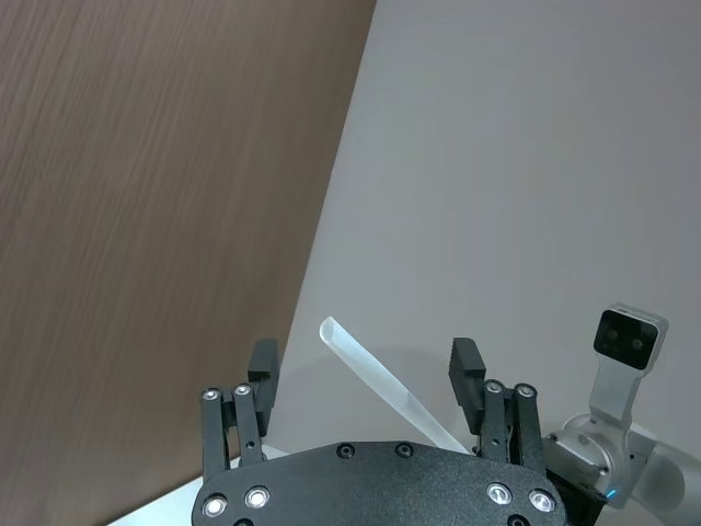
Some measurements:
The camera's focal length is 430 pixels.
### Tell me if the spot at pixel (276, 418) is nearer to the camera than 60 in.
yes

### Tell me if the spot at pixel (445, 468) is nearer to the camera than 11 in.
yes

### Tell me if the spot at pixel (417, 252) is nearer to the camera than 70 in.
yes

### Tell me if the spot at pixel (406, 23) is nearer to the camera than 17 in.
no

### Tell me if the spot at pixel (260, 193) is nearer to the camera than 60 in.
yes

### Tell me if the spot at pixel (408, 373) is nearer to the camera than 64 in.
yes

